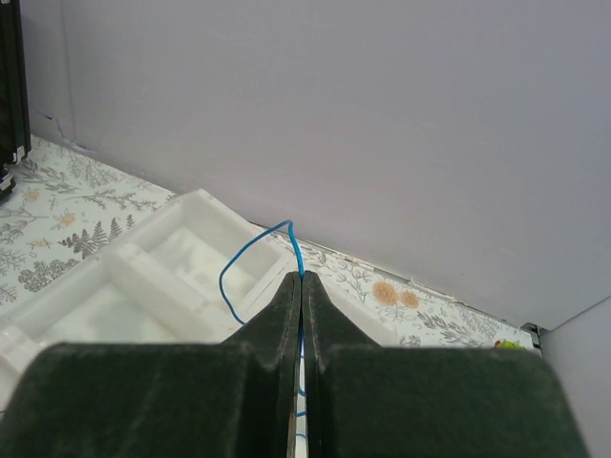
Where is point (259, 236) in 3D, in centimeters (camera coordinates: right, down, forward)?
(-5.4, 0.3, 43.9)

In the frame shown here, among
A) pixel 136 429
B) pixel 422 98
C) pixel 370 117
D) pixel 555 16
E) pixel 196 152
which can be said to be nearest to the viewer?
pixel 136 429

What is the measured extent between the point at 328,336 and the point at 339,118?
38.4cm

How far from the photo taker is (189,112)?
18.47 inches

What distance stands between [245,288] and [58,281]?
0.203m

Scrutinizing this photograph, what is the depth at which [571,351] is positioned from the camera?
1.825ft

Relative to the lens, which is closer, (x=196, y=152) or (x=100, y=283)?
(x=100, y=283)

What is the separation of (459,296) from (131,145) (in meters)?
0.548

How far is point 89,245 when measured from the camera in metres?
0.455

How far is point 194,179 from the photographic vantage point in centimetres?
54.8

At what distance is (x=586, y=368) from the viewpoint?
52.2cm

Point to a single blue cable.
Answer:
[221, 279]

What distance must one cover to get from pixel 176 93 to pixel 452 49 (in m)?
0.315

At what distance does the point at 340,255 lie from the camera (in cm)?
58.7

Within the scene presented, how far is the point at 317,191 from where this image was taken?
0.516 meters

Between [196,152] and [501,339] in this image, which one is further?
[501,339]

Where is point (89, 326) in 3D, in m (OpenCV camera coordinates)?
(-0.230, 0.099, 0.394)

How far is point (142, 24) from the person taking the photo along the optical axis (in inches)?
15.89
